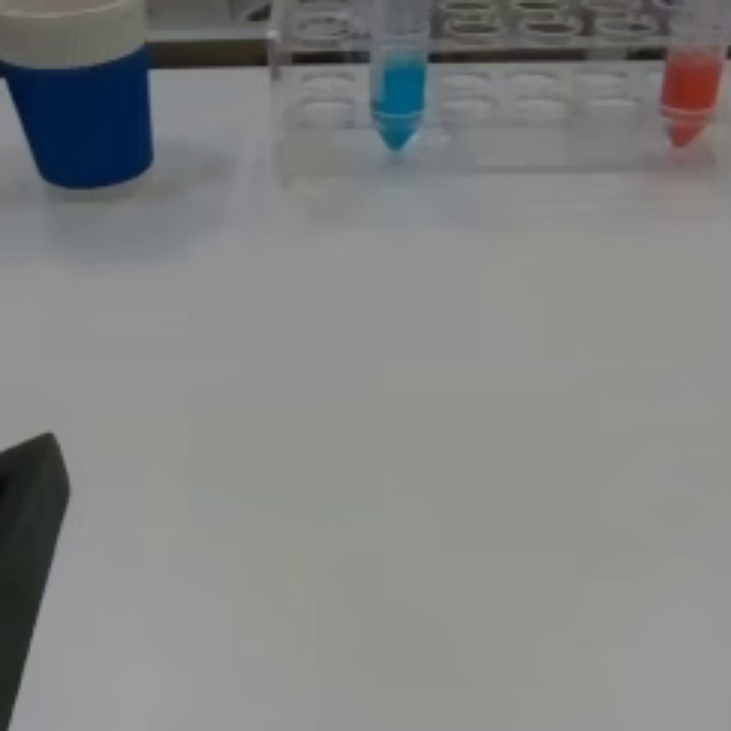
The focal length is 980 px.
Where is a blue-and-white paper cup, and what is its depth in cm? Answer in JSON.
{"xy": [61, 16], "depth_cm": 42.2}
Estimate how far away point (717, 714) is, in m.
0.27
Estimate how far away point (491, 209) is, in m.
0.48
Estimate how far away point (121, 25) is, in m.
0.44
